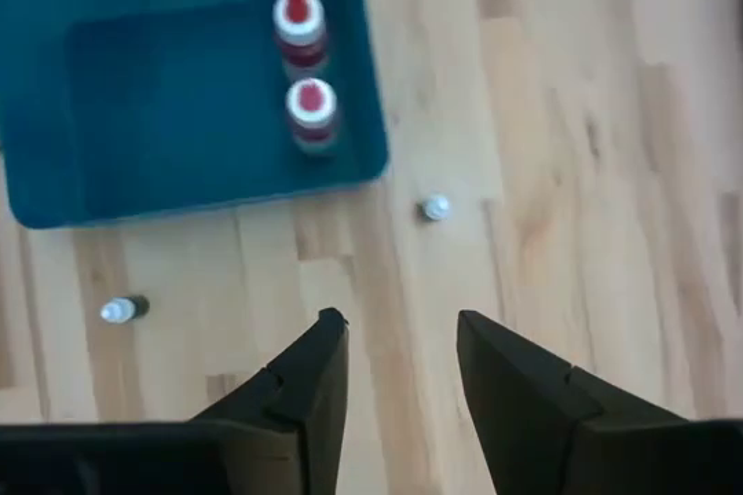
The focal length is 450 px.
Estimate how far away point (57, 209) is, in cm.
32.6
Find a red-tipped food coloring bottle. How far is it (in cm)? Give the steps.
Pixel: (311, 98)
Opposite edges: (289, 116), (337, 116)
Apparent size = 337 - 289 = 48 px
Physical size: about 2.9 cm
Distance from the camera = focal length * physical size / apparent size = 450 * 2.9 / 48 = 27.2 cm
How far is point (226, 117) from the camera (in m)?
0.363
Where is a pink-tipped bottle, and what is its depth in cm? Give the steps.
Pixel: (306, 46)
Opposite edges: (278, 41), (326, 35)
Apparent size = sqrt((326 - 278)^2 + (41 - 35)^2) = 48 px
Physical size: about 3.0 cm
Distance from the camera = focal length * physical size / apparent size = 450 * 3.0 / 48 = 28.1 cm
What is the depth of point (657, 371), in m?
0.369
